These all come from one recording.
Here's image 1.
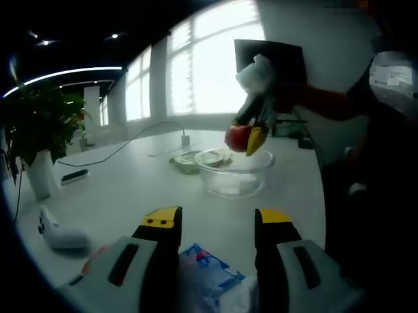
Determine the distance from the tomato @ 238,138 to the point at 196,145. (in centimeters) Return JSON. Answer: {"estimate_cm": 48.5}
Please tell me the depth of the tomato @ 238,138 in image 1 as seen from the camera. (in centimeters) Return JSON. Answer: {"estimate_cm": 26.8}
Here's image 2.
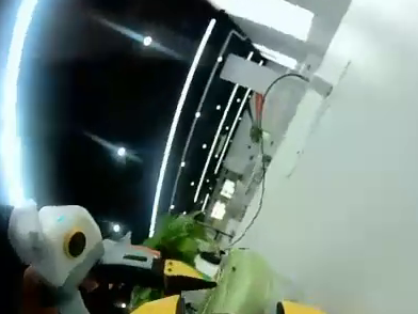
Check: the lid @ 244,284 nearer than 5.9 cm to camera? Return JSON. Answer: {"estimate": false}
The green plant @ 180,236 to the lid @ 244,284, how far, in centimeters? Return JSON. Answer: {"estimate_cm": 55.0}
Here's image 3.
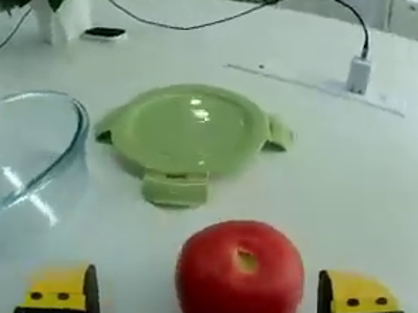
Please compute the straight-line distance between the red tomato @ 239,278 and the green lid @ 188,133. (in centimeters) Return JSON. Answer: {"estimate_cm": 20.2}
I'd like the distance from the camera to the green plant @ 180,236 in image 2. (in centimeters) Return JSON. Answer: {"estimate_cm": 62.9}
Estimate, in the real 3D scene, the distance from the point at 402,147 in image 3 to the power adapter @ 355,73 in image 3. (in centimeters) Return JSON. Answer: {"estimate_cm": 14.7}
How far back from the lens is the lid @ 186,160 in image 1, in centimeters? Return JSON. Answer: {"estimate_cm": 42.7}
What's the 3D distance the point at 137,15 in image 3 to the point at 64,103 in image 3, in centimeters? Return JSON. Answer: {"estimate_cm": 70.9}
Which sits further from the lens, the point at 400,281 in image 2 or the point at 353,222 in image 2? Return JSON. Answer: {"estimate": "point at 353,222 in image 2"}
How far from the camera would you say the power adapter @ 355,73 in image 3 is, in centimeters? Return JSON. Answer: {"estimate_cm": 39.7}
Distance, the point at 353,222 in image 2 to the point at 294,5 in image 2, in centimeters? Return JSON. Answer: {"estimate_cm": 293.7}
